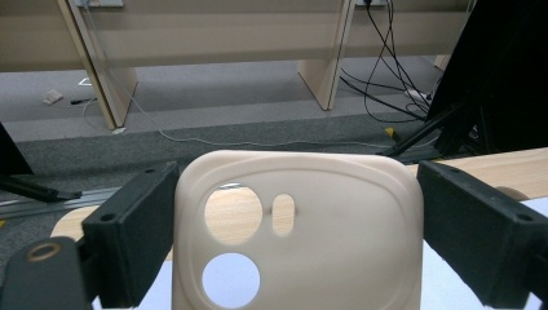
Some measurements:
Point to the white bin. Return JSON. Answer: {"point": null}
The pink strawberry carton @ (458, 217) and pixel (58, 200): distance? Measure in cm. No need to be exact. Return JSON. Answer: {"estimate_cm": null}
how far away is the cream phone case @ (336, 247) from the camera in this shot
Measure in cm. No need to be exact. Return JSON. Answer: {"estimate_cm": 9}
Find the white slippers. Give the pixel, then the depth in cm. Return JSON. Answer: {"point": null, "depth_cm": null}
